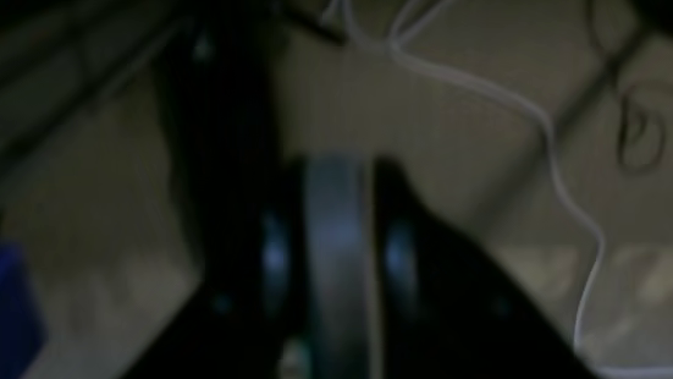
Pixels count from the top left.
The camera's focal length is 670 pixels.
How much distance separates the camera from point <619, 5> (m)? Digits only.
0.753

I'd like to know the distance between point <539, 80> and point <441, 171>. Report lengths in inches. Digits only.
6.2

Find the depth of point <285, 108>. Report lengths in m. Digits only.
0.790

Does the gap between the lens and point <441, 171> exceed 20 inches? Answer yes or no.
yes

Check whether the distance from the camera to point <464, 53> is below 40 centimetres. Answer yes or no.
no

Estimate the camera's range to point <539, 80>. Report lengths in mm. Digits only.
791

